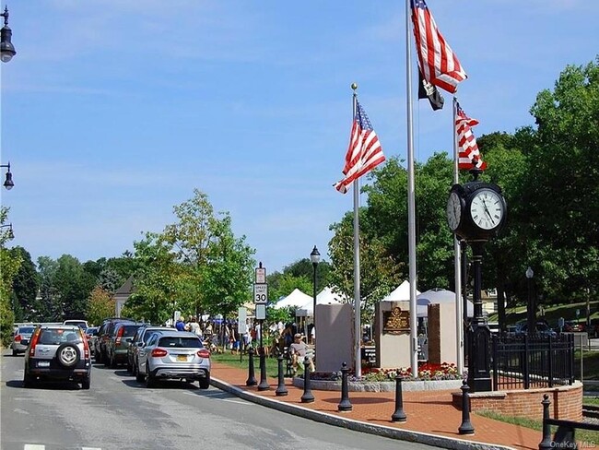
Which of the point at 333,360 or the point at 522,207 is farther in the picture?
the point at 522,207

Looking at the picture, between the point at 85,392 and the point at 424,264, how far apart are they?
39907mm

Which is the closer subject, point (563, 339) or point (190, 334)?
point (563, 339)

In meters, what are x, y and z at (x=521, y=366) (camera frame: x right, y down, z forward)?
(4.64, 2.96, 19.77)

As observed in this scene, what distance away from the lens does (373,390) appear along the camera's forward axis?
22609 millimetres

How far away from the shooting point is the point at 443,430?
52.1 ft

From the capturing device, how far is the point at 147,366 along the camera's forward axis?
2652 cm

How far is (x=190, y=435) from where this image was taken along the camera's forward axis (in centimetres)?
1581

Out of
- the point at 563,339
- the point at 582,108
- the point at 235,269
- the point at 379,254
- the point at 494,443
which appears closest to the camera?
the point at 494,443

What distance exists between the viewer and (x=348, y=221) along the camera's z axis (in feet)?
252

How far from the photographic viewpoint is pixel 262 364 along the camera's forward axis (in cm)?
2448

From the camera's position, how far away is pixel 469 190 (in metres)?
19.4

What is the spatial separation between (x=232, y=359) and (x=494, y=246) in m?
20.9

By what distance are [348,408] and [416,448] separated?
4184mm

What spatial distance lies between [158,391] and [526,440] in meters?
13.0

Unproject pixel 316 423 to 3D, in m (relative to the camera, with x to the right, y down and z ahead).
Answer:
(0.33, 3.80, 18.06)

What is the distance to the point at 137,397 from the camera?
23141mm

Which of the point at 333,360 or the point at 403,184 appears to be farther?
the point at 403,184

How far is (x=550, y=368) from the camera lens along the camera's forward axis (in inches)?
788

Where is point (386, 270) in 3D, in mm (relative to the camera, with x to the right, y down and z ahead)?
(5284, 2768, 57281)

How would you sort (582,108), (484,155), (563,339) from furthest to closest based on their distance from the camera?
(484,155)
(582,108)
(563,339)

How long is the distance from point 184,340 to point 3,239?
2651 cm

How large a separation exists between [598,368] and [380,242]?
23.9 metres
